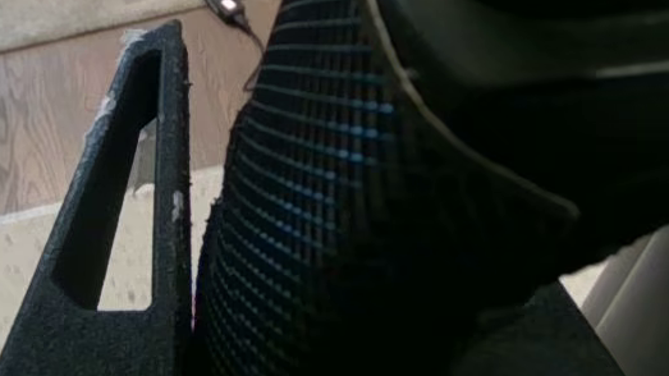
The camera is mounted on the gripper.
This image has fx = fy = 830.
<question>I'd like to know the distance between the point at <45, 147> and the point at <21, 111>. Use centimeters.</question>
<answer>11.5 cm</answer>
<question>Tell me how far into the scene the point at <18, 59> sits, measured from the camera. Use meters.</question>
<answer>1.630 m</answer>
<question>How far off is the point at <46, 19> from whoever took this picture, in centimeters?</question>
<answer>171.0 cm</answer>
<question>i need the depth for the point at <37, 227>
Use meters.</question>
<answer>0.366 m</answer>
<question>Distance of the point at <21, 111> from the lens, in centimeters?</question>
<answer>153.9 cm</answer>
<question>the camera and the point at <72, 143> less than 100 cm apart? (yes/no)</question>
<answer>No</answer>
